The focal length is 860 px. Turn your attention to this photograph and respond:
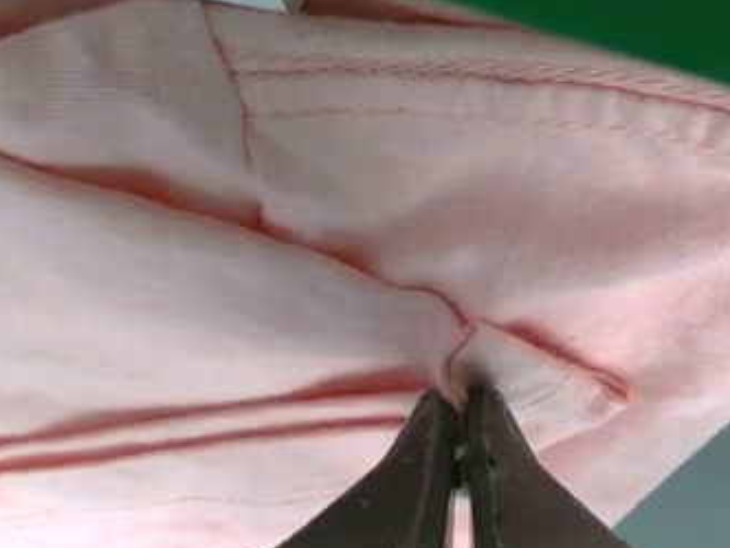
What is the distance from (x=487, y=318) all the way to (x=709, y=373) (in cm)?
3.9

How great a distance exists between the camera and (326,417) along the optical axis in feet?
0.52

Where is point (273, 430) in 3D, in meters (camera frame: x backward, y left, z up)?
(-0.162, 0.016, -0.029)

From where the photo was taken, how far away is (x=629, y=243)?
0.381 feet

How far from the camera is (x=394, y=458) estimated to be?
10.8 centimetres

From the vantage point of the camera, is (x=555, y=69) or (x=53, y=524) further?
(x=53, y=524)

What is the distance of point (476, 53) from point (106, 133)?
1.87 inches

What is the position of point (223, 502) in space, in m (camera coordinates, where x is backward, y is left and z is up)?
(-0.186, 0.029, -0.048)

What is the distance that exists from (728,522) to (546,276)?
0.12 meters

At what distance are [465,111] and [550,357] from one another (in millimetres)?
52

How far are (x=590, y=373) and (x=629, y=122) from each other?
0.06 meters

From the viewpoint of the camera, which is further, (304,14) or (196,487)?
(196,487)

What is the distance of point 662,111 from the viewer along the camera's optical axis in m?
0.10

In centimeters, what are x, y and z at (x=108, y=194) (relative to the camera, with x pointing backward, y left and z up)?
(-12.3, 3.4, 1.1)

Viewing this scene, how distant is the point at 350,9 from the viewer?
0.328 feet

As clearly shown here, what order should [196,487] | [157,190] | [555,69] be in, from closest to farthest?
[555,69] → [157,190] → [196,487]

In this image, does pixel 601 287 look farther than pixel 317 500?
No

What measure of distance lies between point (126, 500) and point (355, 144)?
11.0 centimetres

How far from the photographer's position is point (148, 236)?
0.13 metres

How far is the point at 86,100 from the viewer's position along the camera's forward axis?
108 millimetres

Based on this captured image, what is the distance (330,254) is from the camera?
0.429ft

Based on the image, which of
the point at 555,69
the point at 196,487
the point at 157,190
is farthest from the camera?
the point at 196,487

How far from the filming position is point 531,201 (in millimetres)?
118
